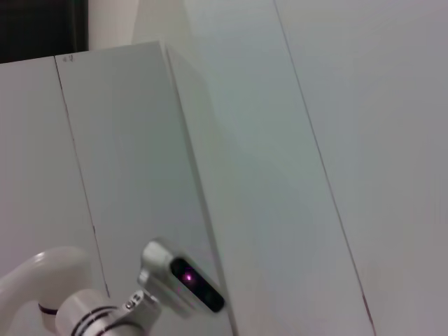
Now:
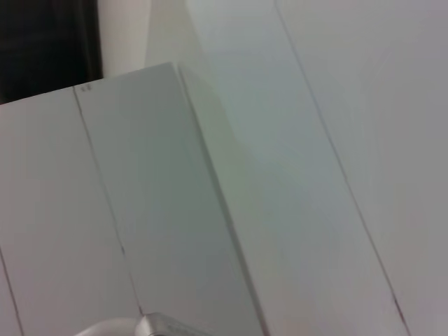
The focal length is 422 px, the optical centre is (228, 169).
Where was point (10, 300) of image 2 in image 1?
out of view
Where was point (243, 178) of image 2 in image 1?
[223, 166]
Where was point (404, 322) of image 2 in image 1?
[370, 321]
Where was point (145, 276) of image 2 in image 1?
[114, 256]
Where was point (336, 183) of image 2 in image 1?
[316, 177]
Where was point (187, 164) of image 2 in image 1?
[167, 146]
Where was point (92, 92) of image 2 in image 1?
[75, 62]
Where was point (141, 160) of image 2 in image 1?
[120, 138]
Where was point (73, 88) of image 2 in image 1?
[54, 58]
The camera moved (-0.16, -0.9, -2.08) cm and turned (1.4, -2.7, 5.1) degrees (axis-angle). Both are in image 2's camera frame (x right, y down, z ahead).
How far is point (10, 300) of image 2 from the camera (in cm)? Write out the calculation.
Match in image 1: out of view, so can't triangulate
Estimated depth ≈ 140.7 cm
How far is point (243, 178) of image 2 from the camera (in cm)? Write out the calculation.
Match in image 1: (223, 166)
Lens distortion: small
Without the rotation = (223, 166) rotated by (-1.4, 2.7, -5.1) degrees = (243, 176)
Shift in y = 176 − 178 = -2 px, too small to triangulate
Estimated depth ≈ 125.7 cm
